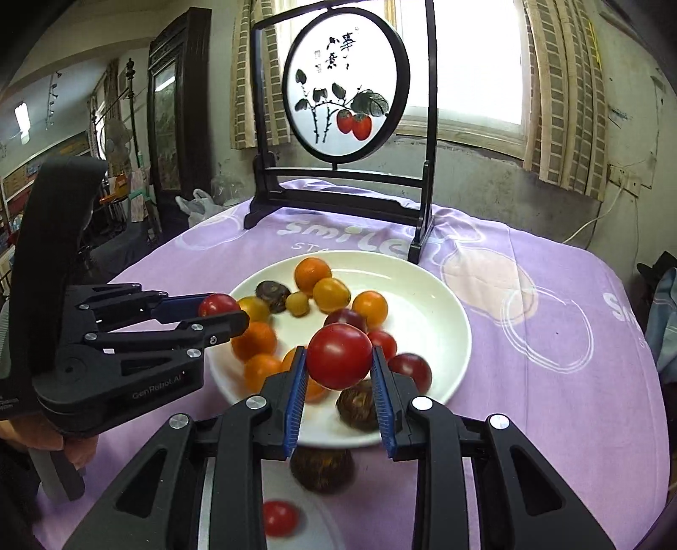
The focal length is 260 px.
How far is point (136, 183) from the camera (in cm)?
132.8
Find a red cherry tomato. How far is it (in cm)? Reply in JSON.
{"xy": [215, 304], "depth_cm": 16.5}
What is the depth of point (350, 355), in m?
0.106
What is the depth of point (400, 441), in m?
0.063
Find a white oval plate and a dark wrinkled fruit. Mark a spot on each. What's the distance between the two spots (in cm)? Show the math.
White oval plate: pixel (426, 320), depth ≈ 27.0 cm
Dark wrinkled fruit: pixel (273, 292), depth ≈ 28.8 cm
Offset in the image plane ≈ 17.0 cm
Depth offset = 28.8 - 27.0 = 1.8 cm
Total distance = √(offset in the image plane² + depth offset²) = √(17.0² + 1.8²) = 17.1 cm
